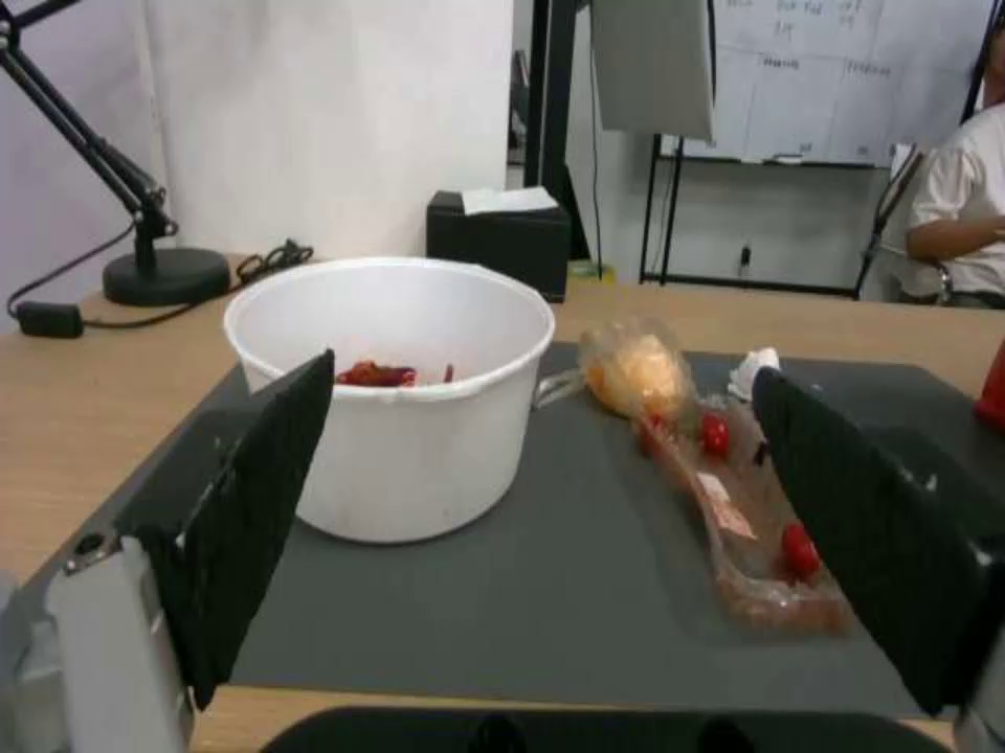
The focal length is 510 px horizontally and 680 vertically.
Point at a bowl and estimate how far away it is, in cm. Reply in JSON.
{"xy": [414, 461], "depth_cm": 28.5}
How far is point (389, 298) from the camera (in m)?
0.461
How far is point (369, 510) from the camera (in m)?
0.297
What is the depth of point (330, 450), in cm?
27.9
